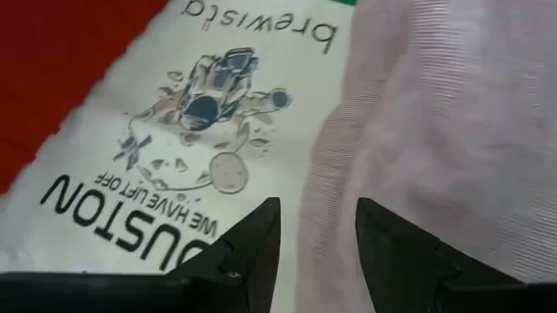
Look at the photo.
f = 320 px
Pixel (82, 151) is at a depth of 11.4in.
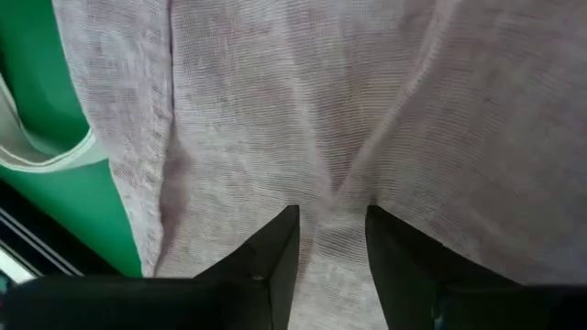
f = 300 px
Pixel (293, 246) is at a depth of 3.4in.
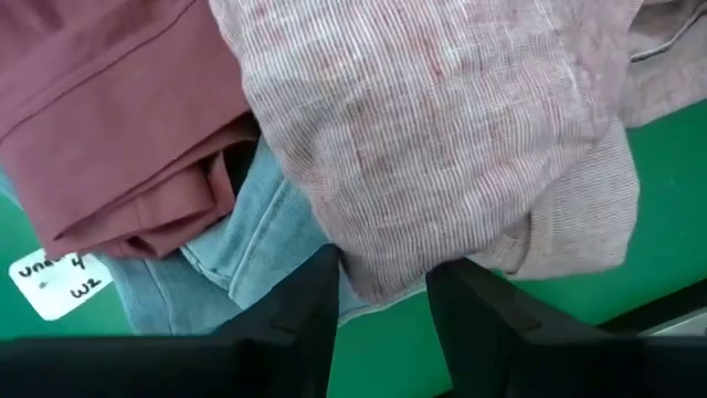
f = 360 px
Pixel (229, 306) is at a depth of 7.0in.
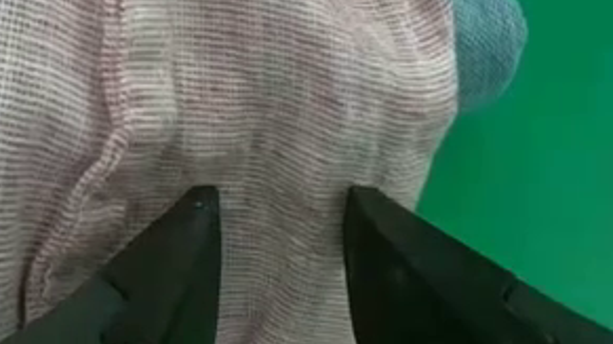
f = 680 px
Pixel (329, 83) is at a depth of 4.3in.
